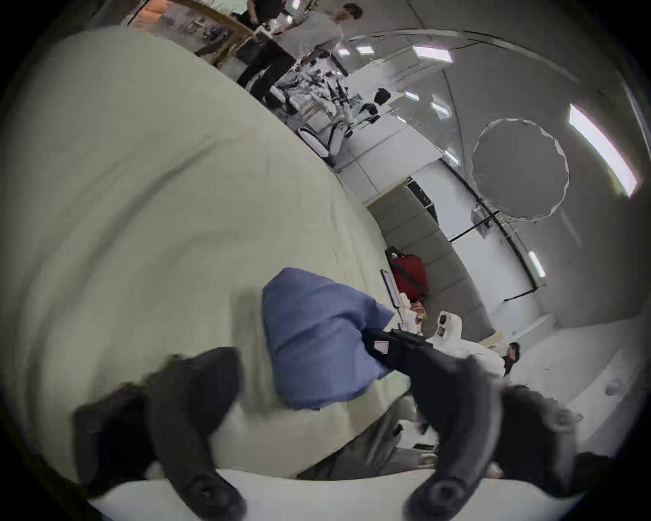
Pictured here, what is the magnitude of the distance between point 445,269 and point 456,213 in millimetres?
6489

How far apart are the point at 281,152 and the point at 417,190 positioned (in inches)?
173.87

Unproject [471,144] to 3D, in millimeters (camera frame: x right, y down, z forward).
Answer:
(5651, -4536, 5139)

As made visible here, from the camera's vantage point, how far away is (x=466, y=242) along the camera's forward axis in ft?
18.335

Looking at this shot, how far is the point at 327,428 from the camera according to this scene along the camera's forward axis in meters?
0.165

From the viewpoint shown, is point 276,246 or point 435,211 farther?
point 435,211

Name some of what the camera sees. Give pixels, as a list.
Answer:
- shirt (317, 337)

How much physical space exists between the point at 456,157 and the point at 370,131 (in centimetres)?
556.8

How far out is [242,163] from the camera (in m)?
0.296

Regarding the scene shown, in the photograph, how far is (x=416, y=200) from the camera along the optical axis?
112.4 centimetres

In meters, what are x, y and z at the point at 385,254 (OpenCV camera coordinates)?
(0.324, -0.036, 1.008)

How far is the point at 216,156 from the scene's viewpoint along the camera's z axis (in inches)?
9.46

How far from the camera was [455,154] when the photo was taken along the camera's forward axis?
6078 millimetres

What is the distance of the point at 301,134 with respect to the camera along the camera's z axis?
6.841 feet

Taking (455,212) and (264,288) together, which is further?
(455,212)

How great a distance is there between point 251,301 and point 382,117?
4408 mm

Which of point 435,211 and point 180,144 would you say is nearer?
point 180,144

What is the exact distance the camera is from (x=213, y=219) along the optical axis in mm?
188
